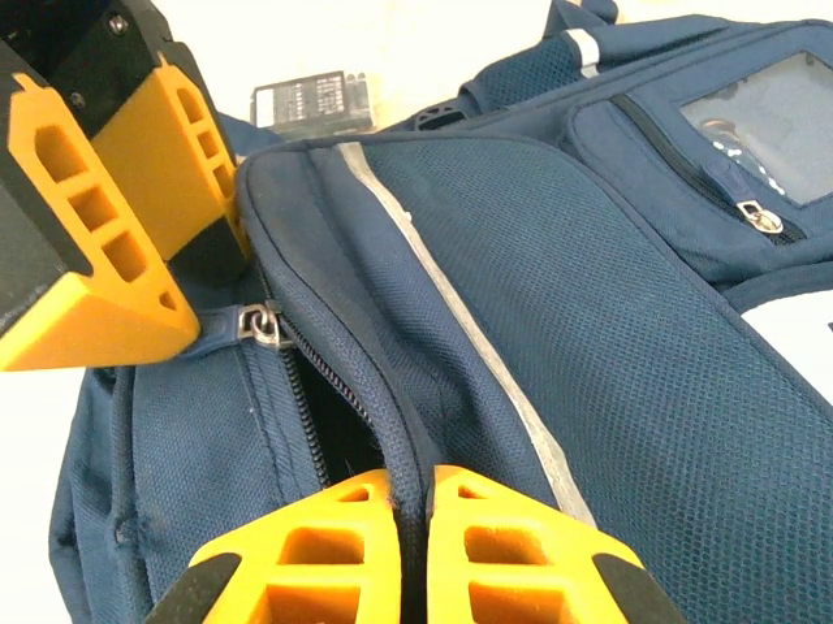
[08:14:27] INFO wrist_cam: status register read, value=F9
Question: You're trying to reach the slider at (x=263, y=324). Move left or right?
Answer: The slider at (x=263, y=324) lies to the gripper's left.

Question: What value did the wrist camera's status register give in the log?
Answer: The status register read F9.

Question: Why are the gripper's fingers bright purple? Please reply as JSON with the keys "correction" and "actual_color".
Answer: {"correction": "The gripper's fingers are not purple.", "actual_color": "yellow-orange"}

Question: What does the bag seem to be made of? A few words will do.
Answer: Woven fabric and mesh

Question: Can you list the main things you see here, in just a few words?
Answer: Blue bag, gripper fingers, dark gadget with buttons

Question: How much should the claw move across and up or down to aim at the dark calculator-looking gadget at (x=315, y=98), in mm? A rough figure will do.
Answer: For the TCP to aim directly at the dark calculator-looking gadget at (x=315, y=98), the required in-plane correction is 74 mm left and 43 mm up.

